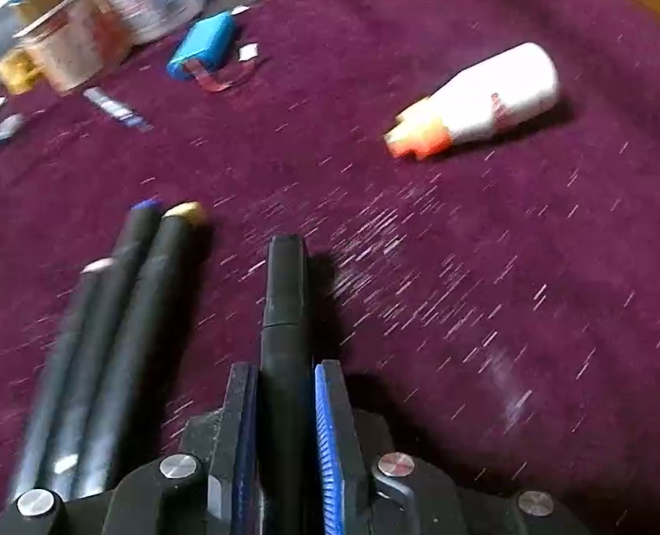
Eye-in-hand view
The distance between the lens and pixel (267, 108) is 23.1 cm.
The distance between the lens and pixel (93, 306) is 16.4 cm.
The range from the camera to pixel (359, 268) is 15.6 cm.
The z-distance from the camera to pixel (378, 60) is 22.9 cm.
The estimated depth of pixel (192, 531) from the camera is 6.7 cm.
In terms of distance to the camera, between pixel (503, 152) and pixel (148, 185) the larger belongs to pixel (148, 185).
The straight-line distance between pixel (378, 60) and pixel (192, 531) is 23.0 cm.
